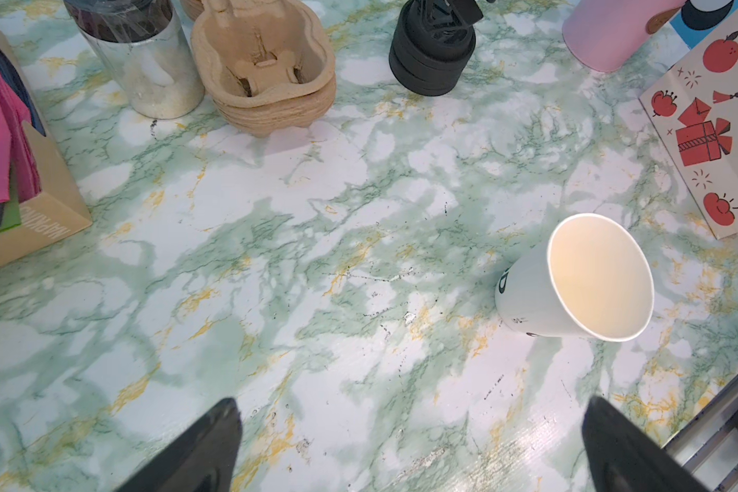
Input: How far do the arm's fingertips sit from the white paper cup near (x=578, y=287)? Round it.
Output: About 28 centimetres from the white paper cup near (x=578, y=287).
